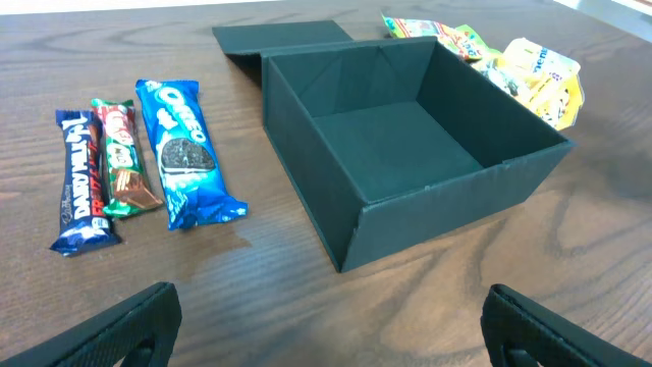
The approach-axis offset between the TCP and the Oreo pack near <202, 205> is 0.135 m.
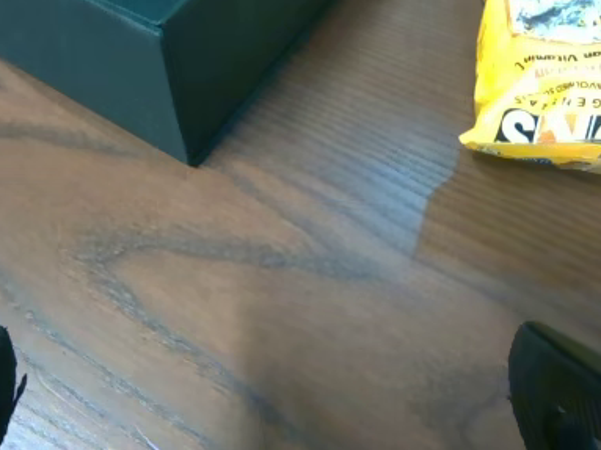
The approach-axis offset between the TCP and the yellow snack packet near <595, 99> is 0.111 m.
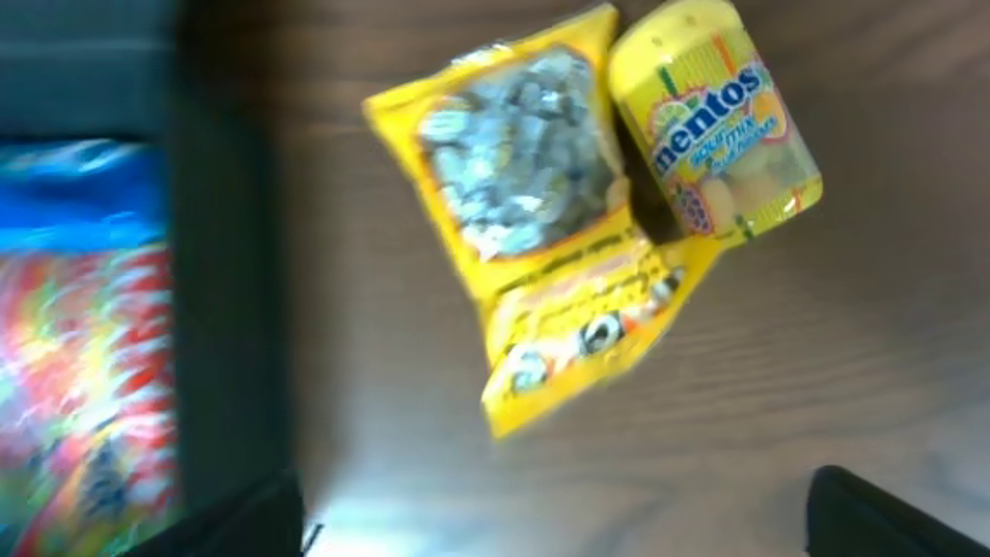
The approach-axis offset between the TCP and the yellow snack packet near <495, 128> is 0.157 m.
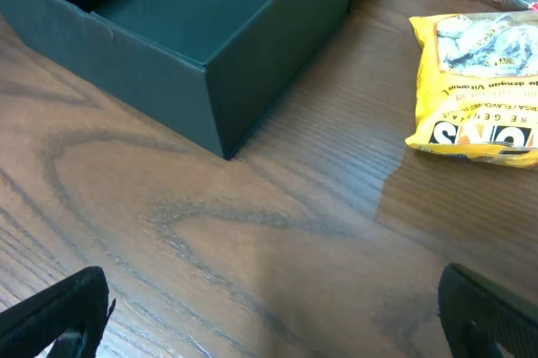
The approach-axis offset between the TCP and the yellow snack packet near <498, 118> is 0.109 m.
